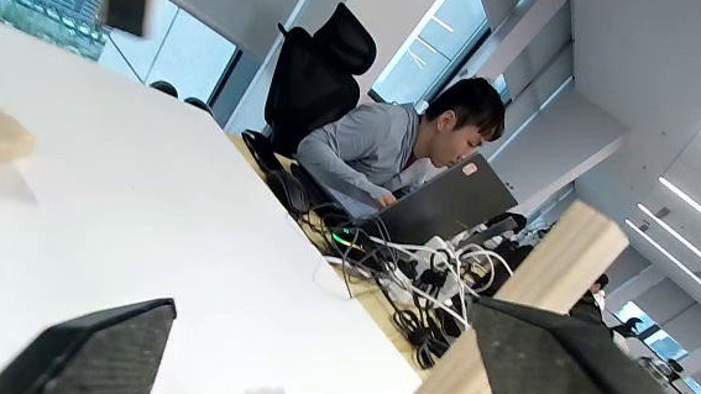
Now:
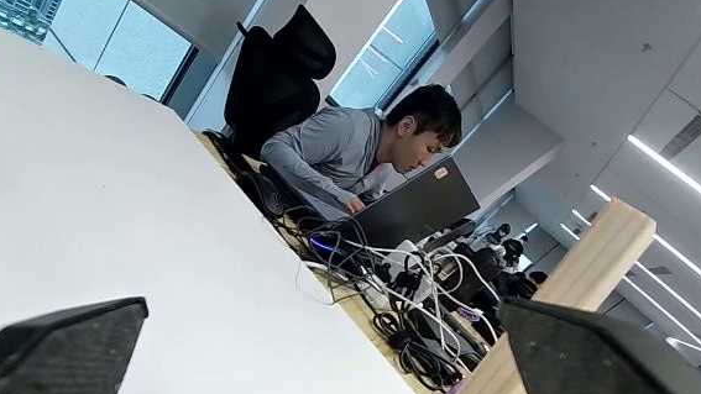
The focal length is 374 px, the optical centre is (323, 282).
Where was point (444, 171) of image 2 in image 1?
[473, 167]
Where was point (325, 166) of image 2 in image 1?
[361, 162]
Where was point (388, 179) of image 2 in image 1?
[427, 174]
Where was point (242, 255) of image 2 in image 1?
[262, 250]
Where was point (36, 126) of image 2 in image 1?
[78, 133]
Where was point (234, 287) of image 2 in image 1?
[249, 280]
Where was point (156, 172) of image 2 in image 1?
[185, 172]
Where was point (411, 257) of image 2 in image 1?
[436, 255]
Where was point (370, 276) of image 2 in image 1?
[393, 272]
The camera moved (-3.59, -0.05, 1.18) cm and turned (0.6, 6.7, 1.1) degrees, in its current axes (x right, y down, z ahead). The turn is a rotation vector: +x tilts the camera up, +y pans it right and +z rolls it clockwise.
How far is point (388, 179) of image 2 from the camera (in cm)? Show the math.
Match in image 1: (427, 174)
Lens distortion: small
With the camera's turn undone = (427, 174) rotated by (-0.6, -6.7, -1.1) degrees = (379, 179)
Shift in x = 379 - 388 = -9 px, too small to triangulate
Estimated depth ≈ 114.3 cm
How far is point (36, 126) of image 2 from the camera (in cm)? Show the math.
Match in image 1: (78, 133)
Lens distortion: small
With the camera's turn undone = (78, 133) rotated by (-0.6, -6.7, -1.1) degrees = (8, 130)
Shift in x = 8 - 36 = -28 px
Pixels from centre = 8 - 323 = -315 px
Depth = (focal length · move right - pixels from centre · move ahead) / shift = (374 · (-3.59) - (-315) · 1.18) / (-28) = (-1342.66 - (-371.7)) / (-28) = -970.96 / (-28) = 34.7 cm
